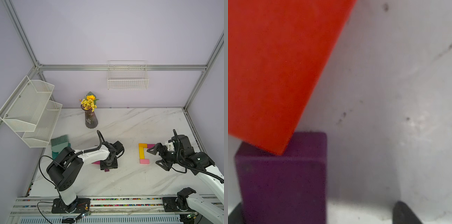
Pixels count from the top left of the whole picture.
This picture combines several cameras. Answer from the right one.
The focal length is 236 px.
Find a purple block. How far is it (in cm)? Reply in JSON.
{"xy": [285, 209], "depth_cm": 8.0}
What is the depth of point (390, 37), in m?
0.070
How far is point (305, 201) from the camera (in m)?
0.078
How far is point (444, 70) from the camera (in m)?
0.073
